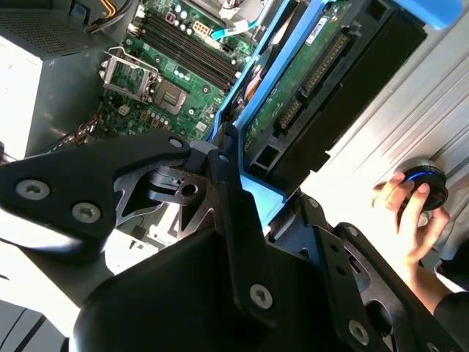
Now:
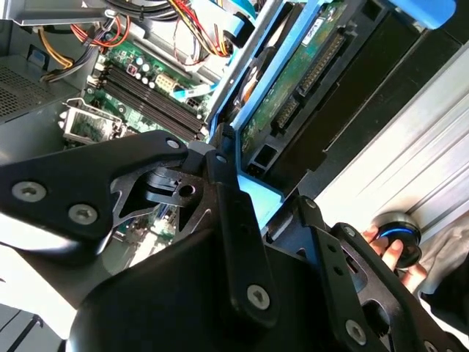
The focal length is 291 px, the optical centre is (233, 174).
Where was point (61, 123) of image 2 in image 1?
[102, 73]
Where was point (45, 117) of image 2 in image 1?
[88, 65]
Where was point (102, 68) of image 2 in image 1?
[142, 15]
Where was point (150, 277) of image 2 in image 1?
on the gripper
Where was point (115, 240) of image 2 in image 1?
hidden
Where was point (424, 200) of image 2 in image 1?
[446, 147]
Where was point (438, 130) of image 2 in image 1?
[463, 70]
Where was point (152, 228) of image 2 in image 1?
hidden
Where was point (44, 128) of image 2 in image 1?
[86, 78]
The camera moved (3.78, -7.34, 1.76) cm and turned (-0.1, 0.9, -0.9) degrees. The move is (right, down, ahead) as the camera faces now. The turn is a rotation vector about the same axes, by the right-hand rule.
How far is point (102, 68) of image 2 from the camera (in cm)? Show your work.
Same point in image 1: (142, 15)
Lens distortion: small
With the camera's turn undone = (142, 15) rotated by (0.1, -0.9, 0.9) degrees = (139, 12)
Shift in y = 12 − 68 = -56 px
Pixels from centre = 12 − 174 = -162 px
Depth = (focal length × move down − pixels from centre × move ahead) / shift = (291 × (-7.34) − (-162) × 1.76) / (-56) = (-2135.94 − (-285.12)) / (-56) = -1850.82 / (-56) = 33.1 cm
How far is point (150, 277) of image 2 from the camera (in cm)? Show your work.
Same point in image 1: it moves with the camera, so can't triangulate
Estimated depth ≈ 6.4 cm
